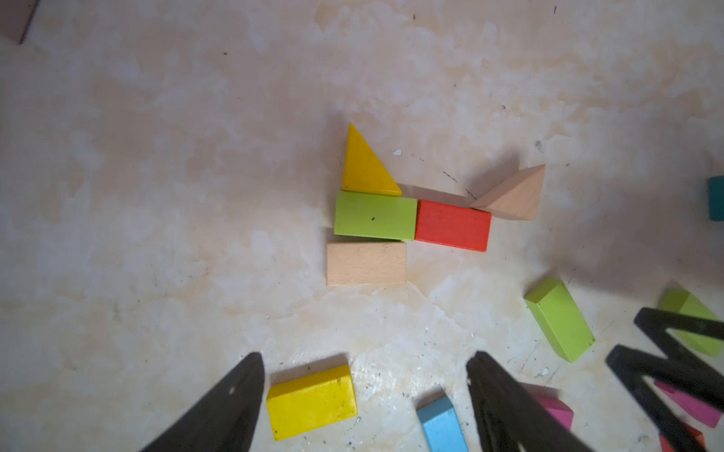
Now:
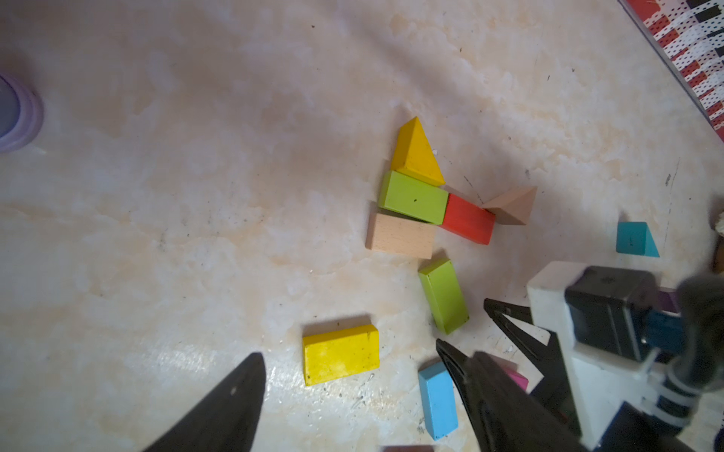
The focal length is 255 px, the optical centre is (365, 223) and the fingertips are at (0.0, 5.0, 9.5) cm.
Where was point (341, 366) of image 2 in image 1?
[312, 417]
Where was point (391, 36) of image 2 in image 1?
[319, 32]
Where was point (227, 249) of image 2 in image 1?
[178, 308]
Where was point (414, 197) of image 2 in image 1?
[371, 215]
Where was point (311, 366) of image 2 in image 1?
[277, 420]
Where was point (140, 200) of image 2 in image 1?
[90, 276]
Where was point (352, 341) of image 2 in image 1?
[320, 389]
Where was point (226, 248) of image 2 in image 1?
[177, 307]
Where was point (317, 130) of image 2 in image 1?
[249, 165]
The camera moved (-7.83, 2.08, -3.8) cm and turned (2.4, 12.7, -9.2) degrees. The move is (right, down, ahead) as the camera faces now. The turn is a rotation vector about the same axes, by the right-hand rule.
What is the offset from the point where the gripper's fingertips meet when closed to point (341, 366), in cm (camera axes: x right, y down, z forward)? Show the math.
In image 1: (312, 417)
Lens distortion: small
With the camera's turn undone = (312, 417) rotated by (-2.4, -12.7, 9.2) degrees = (210, 436)
Shift in x = 210 − 341 = -131 px
Pixels from centre = 210 − 365 = -155 px
Depth = (focal length × move right − pixels from centre × move ahead) / shift = (255 × (-7.83) − (-155) × (-3.8)) / (-131) = (-1996.65 − 589) / (-131) = -2585.65 / (-131) = 19.7 cm
Right of the camera ≈ -1.8 cm
Down from the camera ≈ 10.3 cm
From the fingertips = (right, down, depth) − fingertips = (-1.8, 10.3, 19.7) − (0.0, 5.0, 9.5) = (-1.8, 5.3, 10.2) cm
Between the fingers? no
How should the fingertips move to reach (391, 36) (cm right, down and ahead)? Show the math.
In image 1: (319, 32)
Lens distortion: small
With the camera's turn undone = (319, 32) rotated by (-2.4, -12.7, 9.2) degrees = (292, 29)
Shift in x = 292 − 391 = -99 px
Pixels from centre = 292 − 365 = -73 px
Depth = (focal length × move right − pixels from centre × move ahead) / shift = (255 × (-7.83) − (-73) × (-3.8)) / (-99) = (-1996.65 − 277.4) / (-99) = -2274.05 / (-99) = 23.0 cm
Right of the camera ≈ 2.4 cm
Down from the camera ≈ -15.9 cm
From the fingertips = (right, down, depth) − fingertips = (2.4, -15.9, 23.0) − (0.0, 5.0, 9.5) = (2.4, -20.9, 13.5) cm
Between the fingers? no
